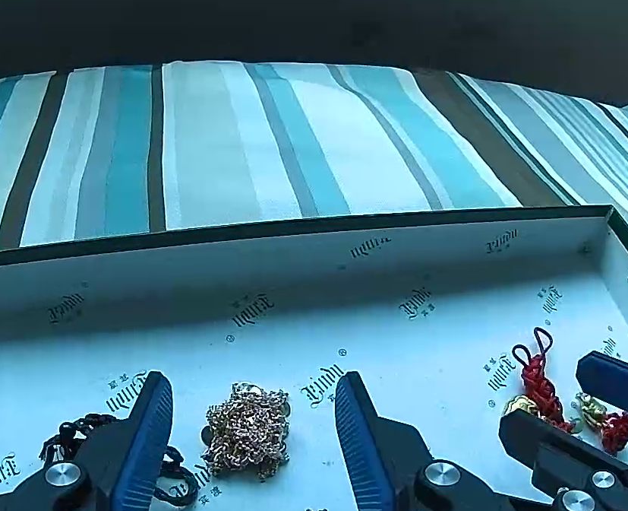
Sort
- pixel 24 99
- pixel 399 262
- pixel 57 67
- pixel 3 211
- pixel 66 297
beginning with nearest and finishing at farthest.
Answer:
pixel 66 297
pixel 399 262
pixel 3 211
pixel 24 99
pixel 57 67

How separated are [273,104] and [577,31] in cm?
69.1

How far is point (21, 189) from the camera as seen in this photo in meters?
0.24

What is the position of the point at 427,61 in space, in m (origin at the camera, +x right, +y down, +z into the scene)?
(0.182, -0.299, 0.667)

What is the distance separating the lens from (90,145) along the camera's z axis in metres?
0.27

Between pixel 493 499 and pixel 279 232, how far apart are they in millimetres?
127

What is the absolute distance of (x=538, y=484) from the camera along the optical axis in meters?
0.12

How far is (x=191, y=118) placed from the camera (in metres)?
0.29

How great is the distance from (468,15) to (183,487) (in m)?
0.71

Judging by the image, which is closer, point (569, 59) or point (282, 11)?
point (282, 11)

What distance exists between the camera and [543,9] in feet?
2.06

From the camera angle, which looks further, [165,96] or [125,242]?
[165,96]

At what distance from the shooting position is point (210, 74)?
0.34 metres

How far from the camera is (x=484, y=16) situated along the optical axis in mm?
623

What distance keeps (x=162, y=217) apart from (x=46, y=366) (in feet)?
0.32

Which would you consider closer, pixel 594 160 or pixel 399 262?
pixel 399 262

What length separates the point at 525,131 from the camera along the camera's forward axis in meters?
0.38

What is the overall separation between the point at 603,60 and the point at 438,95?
0.62 meters

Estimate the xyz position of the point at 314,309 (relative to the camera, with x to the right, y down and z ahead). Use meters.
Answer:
(0.000, 0.022, 0.193)

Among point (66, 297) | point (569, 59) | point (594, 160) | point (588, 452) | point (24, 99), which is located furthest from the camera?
point (569, 59)

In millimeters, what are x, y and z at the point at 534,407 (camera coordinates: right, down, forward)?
(91, 60, 167)

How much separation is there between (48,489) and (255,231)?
124mm

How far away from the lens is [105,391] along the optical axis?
0.15 metres
